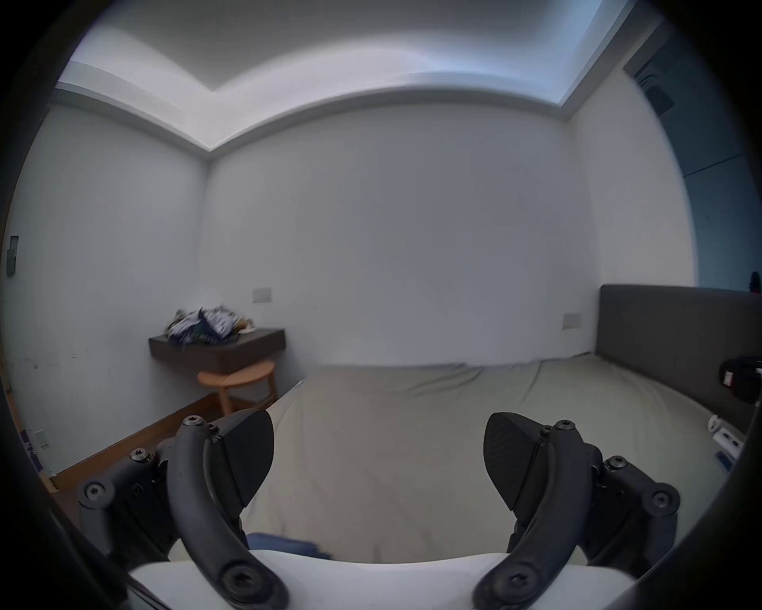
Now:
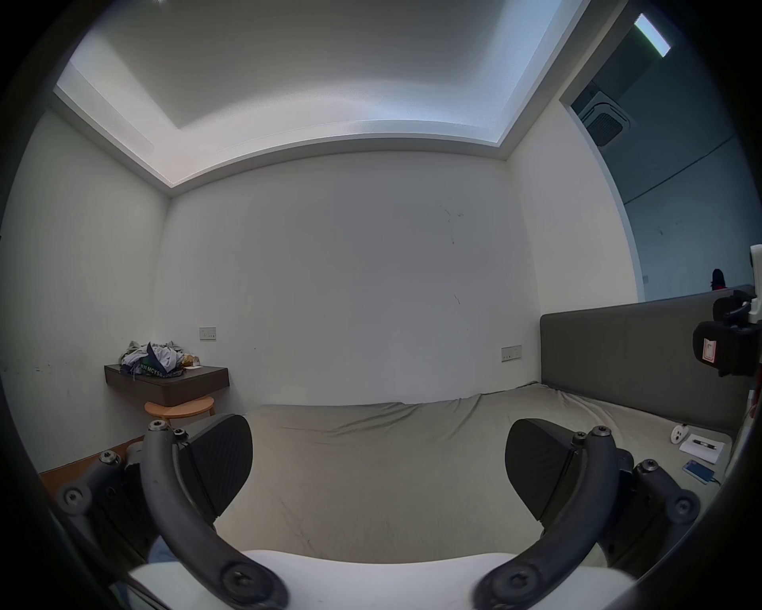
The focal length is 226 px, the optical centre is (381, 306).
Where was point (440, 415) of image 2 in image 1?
[506, 379]
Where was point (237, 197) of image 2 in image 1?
[285, 153]
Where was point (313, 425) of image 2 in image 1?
[381, 386]
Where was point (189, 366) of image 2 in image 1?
[243, 329]
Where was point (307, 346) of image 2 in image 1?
[371, 304]
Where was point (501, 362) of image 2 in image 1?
[561, 330]
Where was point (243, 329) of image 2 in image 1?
[301, 288]
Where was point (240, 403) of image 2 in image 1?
[298, 366]
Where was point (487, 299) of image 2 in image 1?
[552, 263]
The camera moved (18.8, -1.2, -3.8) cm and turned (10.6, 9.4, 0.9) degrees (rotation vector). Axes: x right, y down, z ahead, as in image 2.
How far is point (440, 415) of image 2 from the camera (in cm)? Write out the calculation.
Same point in image 1: (506, 379)
Lens distortion: too large to triangulate
Depth by eye ≈ 110.5 cm
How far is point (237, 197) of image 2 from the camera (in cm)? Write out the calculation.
Same point in image 1: (285, 153)
Lens distortion: too large to triangulate
Depth by eye ≈ 148.2 cm
